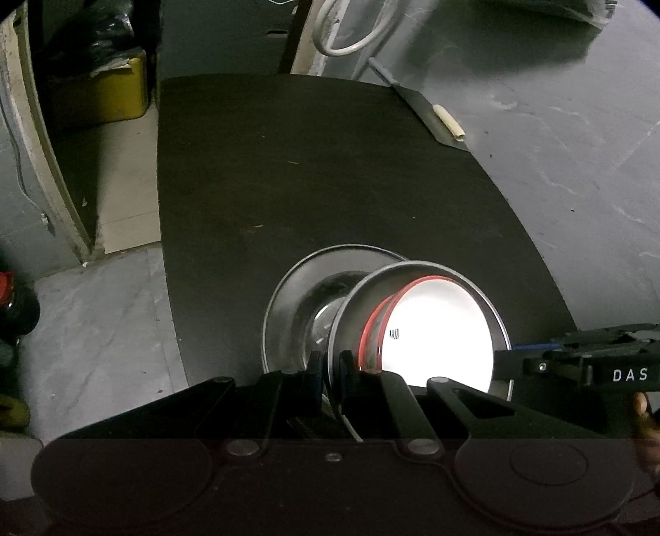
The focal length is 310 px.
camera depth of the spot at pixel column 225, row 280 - 0.23 meters
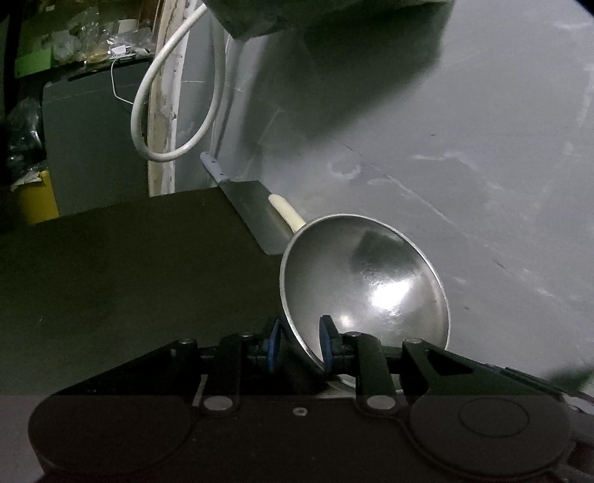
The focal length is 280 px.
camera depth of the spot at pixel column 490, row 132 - 0.17 meters
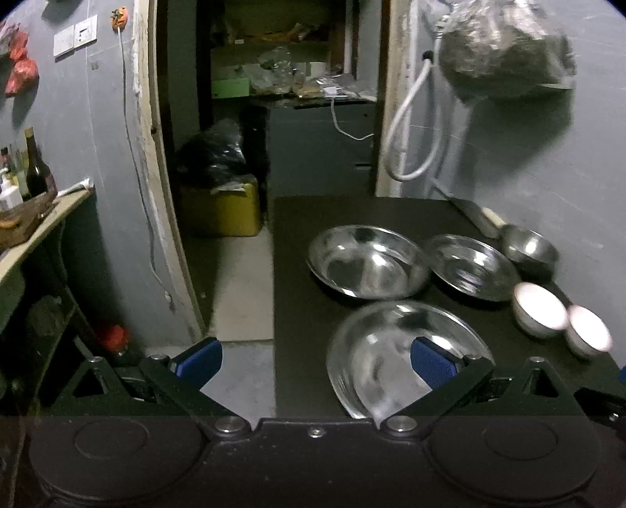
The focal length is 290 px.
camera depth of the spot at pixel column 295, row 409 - 0.25 meters
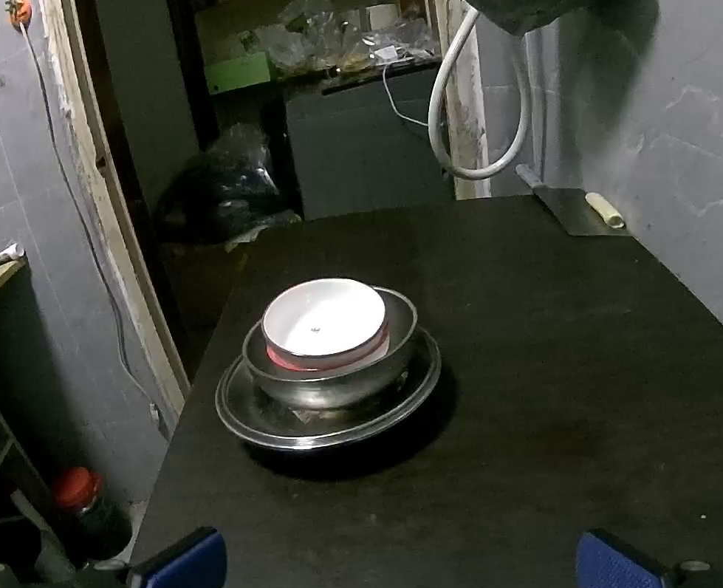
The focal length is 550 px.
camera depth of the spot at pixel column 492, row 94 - 0.99 meters
